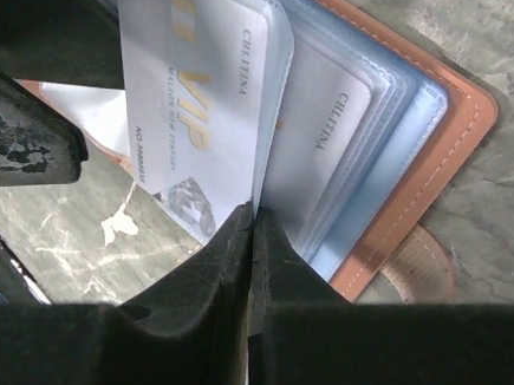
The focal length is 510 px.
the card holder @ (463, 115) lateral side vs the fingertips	Right
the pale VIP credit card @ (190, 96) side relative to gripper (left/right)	Left
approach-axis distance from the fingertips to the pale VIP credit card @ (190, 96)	23 mm
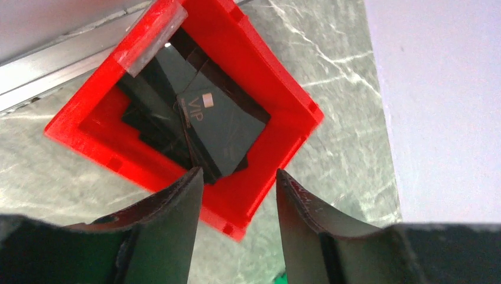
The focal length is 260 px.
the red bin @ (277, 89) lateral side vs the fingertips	Right
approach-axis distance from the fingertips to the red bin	75 mm
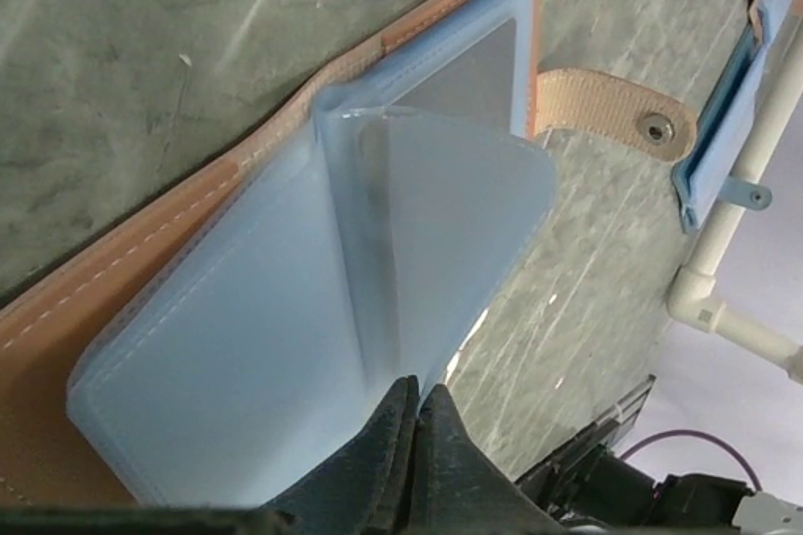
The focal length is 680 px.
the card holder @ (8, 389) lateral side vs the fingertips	Left
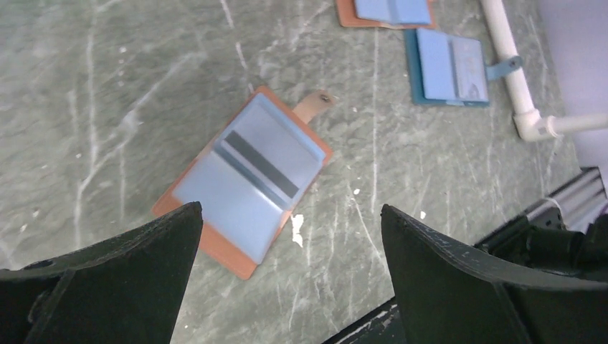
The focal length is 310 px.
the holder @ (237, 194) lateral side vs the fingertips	Left
